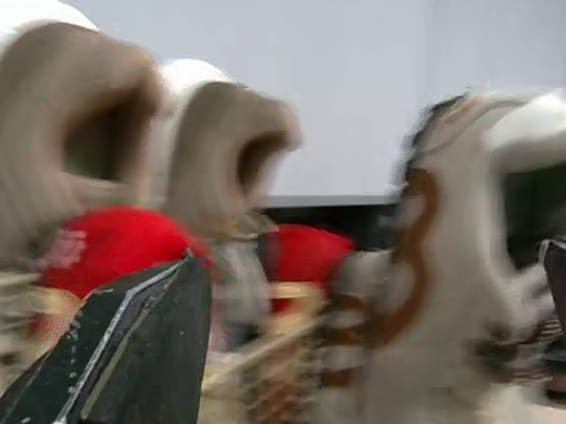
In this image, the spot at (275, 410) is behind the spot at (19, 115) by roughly 0.110 meters.
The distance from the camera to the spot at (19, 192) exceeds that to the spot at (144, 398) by 0.164 meters.
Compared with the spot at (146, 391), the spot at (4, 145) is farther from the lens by 0.162 meters.
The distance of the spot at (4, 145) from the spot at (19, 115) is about 0.015 meters.
